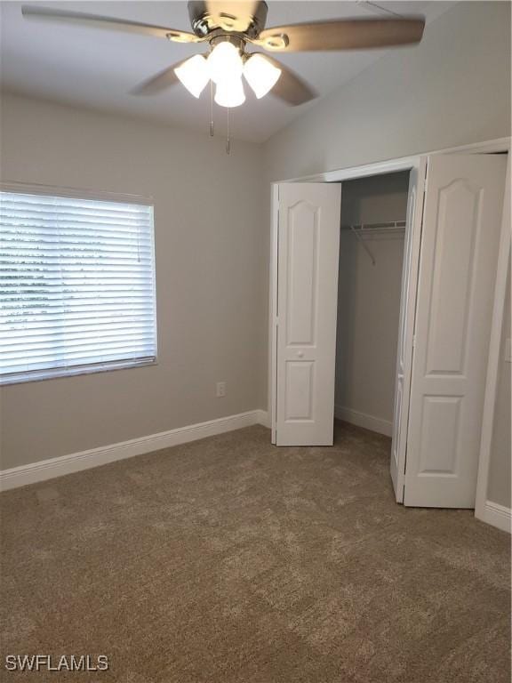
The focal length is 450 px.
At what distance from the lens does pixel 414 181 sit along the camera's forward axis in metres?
2.77

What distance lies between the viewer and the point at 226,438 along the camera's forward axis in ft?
13.1

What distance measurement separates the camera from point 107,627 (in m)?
1.91

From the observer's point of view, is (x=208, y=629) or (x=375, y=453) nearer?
(x=208, y=629)

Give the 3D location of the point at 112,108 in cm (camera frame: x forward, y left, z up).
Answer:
(308, 98, 160)

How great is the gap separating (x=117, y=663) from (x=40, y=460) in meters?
1.78

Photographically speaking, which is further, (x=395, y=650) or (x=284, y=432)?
(x=284, y=432)

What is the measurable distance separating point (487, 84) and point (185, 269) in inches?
93.8

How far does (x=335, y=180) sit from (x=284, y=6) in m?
1.32

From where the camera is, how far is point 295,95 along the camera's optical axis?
2047 millimetres

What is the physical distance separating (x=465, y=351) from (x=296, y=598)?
165cm

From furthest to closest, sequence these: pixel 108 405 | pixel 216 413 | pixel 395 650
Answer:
1. pixel 216 413
2. pixel 108 405
3. pixel 395 650

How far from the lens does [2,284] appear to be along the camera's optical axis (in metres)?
2.90

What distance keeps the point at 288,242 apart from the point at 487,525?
232cm

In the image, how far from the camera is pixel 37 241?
3.00 metres

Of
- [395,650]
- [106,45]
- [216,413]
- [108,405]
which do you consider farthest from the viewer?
[216,413]

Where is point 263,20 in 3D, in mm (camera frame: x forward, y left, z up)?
(1455, -24, 1041)

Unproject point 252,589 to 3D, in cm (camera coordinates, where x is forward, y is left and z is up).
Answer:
(213, 2, -117)

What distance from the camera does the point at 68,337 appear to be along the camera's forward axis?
10.6ft

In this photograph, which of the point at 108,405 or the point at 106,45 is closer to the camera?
the point at 106,45

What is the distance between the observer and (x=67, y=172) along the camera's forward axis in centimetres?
304

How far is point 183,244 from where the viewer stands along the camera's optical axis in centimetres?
368

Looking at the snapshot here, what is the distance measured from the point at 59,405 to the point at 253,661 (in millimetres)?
2170
